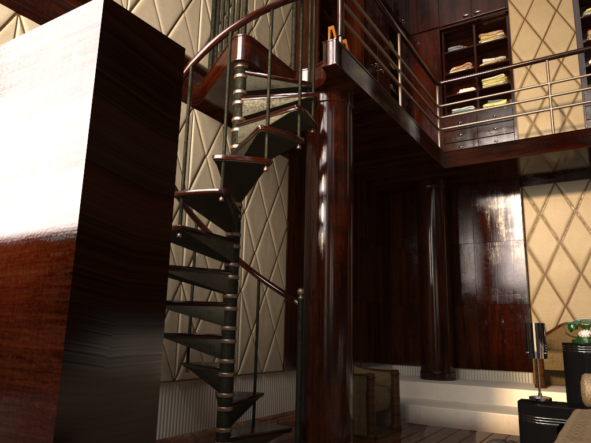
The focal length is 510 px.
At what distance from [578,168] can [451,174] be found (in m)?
1.11

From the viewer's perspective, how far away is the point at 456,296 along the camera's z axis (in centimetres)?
512

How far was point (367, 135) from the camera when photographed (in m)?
4.02

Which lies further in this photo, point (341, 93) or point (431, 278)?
point (431, 278)

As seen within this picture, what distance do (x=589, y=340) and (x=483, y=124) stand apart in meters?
3.28

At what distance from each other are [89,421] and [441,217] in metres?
4.30

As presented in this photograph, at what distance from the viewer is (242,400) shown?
2726 millimetres

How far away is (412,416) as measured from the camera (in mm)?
4033

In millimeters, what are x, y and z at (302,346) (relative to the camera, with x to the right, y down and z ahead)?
(42, 723, 2947)

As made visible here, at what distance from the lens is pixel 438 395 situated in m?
4.40

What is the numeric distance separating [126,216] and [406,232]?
449 cm

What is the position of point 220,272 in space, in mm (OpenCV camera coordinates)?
(-393, 269, 2692)

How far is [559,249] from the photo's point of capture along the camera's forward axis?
4792mm

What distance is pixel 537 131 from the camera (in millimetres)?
5098

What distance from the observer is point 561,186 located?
4.88 meters

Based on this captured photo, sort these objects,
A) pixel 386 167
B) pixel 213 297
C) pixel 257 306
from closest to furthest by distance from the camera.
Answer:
1. pixel 257 306
2. pixel 213 297
3. pixel 386 167

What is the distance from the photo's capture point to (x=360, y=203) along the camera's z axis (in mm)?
5016

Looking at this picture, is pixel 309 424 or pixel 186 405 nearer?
pixel 309 424

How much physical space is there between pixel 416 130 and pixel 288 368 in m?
2.19

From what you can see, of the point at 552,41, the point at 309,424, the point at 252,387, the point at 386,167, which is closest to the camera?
the point at 309,424

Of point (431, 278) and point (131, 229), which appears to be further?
point (431, 278)

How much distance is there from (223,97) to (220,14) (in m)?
0.80

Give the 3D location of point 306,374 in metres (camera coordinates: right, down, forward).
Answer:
(0.06, 0.89, 2.98)
